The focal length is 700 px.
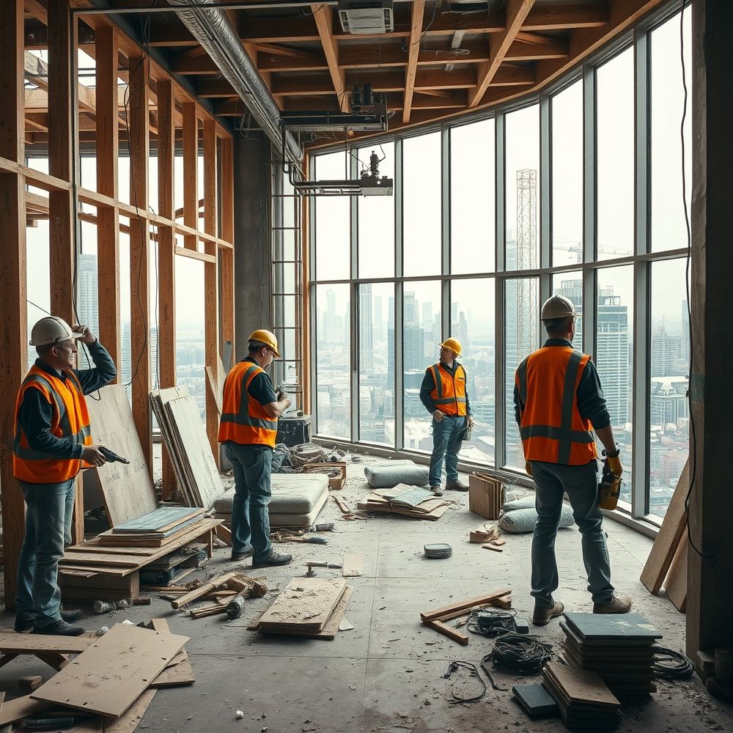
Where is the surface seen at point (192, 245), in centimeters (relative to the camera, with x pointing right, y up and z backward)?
(-211, 147, -854)

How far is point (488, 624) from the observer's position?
4.48 metres

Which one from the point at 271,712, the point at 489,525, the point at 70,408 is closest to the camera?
the point at 271,712

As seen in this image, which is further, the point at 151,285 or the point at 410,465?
the point at 410,465

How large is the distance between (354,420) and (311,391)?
0.97 meters

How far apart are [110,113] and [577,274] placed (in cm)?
501

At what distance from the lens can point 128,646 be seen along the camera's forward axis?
13.0 ft

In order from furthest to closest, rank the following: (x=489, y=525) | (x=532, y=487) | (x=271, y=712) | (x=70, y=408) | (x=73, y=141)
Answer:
(x=532, y=487) → (x=489, y=525) → (x=73, y=141) → (x=70, y=408) → (x=271, y=712)

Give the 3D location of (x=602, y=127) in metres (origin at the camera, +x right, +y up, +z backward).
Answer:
(2.44, 2.47, -7.28)

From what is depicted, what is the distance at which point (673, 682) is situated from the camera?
382 centimetres

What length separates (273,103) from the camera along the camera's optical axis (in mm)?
8508

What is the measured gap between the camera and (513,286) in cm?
885

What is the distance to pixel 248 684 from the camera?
12.5ft

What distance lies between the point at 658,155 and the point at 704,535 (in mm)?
3809

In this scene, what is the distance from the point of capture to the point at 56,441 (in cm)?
430

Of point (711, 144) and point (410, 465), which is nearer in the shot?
point (711, 144)

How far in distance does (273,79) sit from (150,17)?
2.58m

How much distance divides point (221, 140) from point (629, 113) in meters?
5.77

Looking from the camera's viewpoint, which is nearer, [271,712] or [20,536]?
[271,712]

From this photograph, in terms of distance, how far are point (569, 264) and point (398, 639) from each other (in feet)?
16.3

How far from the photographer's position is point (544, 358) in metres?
4.56

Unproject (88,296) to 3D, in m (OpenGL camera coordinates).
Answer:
(-2.60, 0.66, -6.59)

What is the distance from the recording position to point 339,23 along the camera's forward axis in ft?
23.6
